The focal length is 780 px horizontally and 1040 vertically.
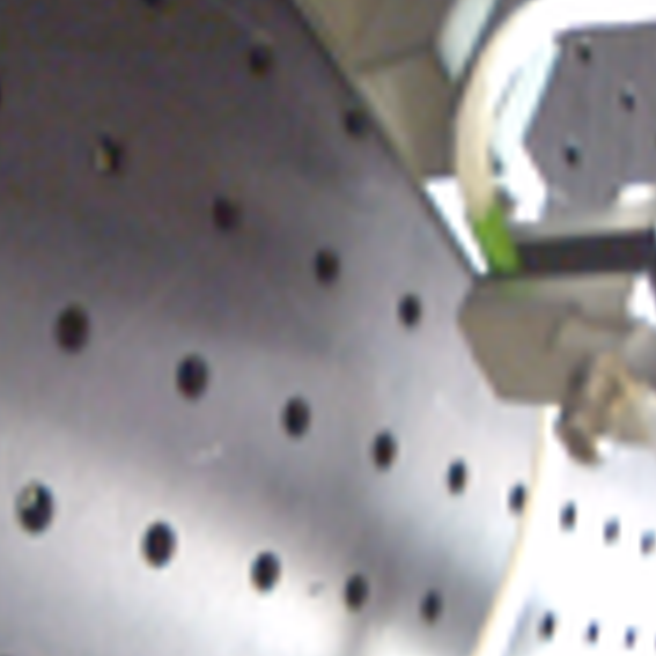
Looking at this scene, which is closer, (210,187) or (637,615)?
(210,187)

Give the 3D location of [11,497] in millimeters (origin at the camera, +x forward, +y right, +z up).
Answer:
(124, -54, -22)

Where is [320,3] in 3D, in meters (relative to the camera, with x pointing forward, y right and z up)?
(0.153, -0.002, 0.050)

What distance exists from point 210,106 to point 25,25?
37 mm

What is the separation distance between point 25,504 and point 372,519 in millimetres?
75

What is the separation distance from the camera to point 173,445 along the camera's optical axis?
5.59 inches

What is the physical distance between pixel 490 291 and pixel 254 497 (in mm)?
56

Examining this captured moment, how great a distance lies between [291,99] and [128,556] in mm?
74

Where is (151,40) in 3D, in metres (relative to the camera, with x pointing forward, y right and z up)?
(0.136, -0.032, 0.040)

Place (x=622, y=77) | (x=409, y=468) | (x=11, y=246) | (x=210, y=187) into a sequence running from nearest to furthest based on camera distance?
(x=11, y=246)
(x=210, y=187)
(x=409, y=468)
(x=622, y=77)

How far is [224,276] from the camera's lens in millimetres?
147

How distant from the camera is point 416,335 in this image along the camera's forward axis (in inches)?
6.92

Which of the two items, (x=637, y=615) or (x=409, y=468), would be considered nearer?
(x=409, y=468)

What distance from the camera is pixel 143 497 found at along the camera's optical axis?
5.46 inches

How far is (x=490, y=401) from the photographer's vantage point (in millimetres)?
192

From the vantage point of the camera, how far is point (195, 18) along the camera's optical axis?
0.141 meters

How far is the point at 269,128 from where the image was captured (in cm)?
15.1

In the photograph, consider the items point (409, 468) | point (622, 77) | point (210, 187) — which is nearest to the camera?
point (210, 187)

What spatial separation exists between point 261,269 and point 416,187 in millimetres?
43

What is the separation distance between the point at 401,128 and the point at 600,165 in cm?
8.3

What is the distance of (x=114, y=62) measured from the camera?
132mm

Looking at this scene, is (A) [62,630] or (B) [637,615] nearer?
(A) [62,630]

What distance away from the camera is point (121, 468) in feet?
0.446
